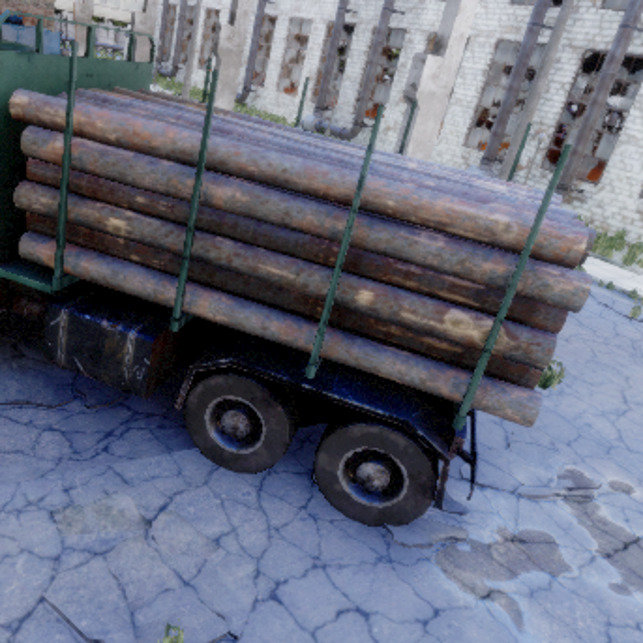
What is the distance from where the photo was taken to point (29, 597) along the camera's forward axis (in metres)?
4.77

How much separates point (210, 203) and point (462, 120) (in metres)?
29.0

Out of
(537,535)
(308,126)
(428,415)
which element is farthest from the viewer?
(308,126)

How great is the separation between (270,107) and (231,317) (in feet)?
138

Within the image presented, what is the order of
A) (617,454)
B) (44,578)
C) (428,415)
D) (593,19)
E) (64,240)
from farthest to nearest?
(593,19) → (617,454) → (428,415) → (64,240) → (44,578)

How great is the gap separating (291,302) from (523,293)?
2079 mm

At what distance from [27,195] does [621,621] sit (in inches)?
293

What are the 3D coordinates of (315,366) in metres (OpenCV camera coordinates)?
(-0.10, 0.42, 5.83)

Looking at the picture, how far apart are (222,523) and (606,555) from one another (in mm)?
4424

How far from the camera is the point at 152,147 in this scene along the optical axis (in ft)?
18.1

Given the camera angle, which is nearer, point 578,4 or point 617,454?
point 617,454

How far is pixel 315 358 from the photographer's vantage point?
19.1 ft

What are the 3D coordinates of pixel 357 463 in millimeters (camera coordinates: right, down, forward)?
(328, 1541, 6739)

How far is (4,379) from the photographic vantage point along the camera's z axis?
23.7 feet

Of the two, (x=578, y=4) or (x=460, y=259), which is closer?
(x=460, y=259)

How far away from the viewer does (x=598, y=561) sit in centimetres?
735

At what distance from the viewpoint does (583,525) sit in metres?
7.89

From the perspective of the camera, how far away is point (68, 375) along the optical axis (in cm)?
775

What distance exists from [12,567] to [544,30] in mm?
30448

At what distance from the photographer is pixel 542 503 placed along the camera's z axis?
8.08 metres

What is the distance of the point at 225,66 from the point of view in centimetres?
1496

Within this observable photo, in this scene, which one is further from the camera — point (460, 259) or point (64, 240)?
point (64, 240)

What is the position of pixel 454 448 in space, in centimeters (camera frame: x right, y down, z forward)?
(123, 123, 616)
